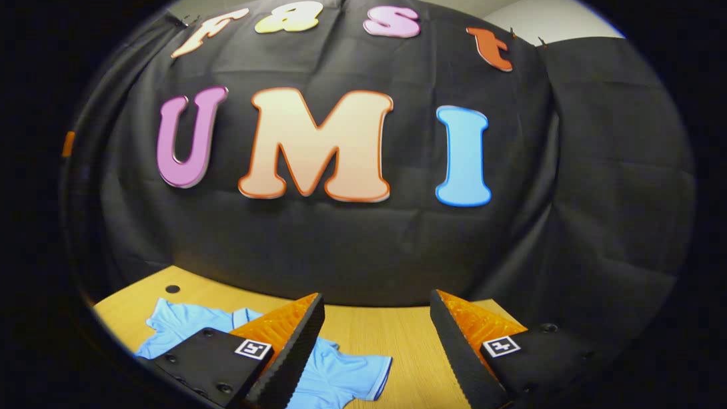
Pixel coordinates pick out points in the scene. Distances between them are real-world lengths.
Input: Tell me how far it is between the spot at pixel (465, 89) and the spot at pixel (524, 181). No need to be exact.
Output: Approximately 38 centimetres
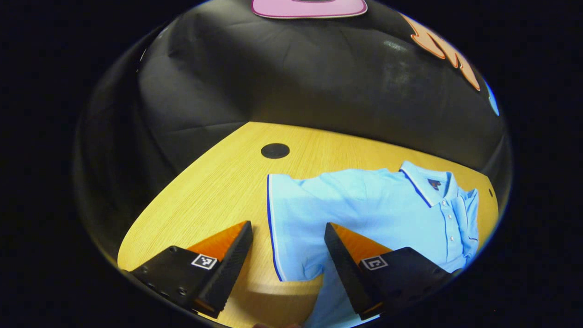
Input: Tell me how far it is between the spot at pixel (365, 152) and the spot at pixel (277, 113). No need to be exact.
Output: Approximately 22 centimetres
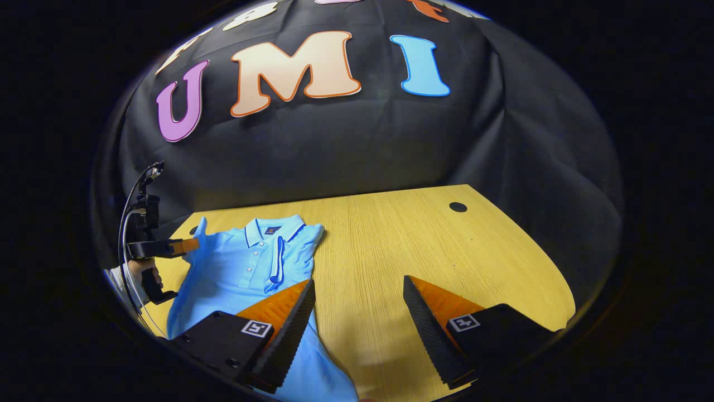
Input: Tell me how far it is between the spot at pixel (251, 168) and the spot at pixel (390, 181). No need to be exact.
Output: Approximately 42 centimetres
